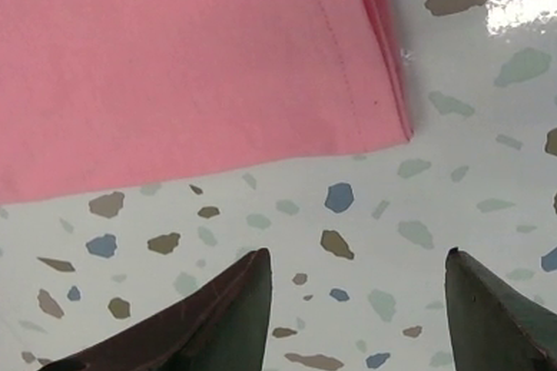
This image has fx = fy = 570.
Q: what sideways move puts the gripper in line with the cloth seen at (123, 15)? (in mm) Digits only. Positive means right.
A: -86
Q: After going 190 mm forward, am I still short of the cloth seen at (123, 15)?
A: No.
